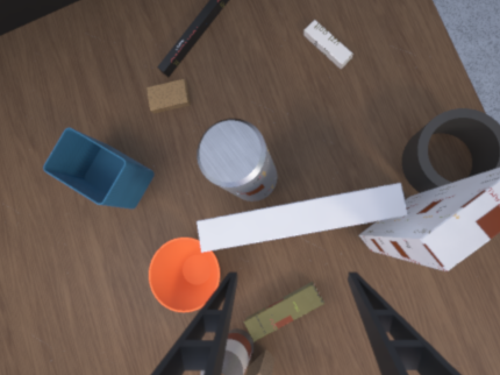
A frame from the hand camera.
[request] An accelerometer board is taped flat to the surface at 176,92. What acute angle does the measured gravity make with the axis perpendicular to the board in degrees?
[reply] 0 degrees
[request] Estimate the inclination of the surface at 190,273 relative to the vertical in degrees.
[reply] 89 degrees
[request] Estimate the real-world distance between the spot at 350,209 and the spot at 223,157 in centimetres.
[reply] 12.3cm
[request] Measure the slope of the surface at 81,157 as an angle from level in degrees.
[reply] 90 degrees
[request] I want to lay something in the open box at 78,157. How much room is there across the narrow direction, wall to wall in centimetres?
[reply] 6.0cm
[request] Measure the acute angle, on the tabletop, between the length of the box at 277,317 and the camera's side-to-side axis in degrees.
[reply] 28 degrees
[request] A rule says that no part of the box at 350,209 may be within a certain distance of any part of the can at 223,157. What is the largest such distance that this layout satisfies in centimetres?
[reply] 2.5cm
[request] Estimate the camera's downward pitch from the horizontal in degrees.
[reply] 75 degrees
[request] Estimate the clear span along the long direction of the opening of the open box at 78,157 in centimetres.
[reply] 9.2cm
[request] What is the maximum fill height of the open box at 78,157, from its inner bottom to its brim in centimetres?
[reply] 6.1cm
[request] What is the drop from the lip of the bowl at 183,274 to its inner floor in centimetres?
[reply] 4.0cm
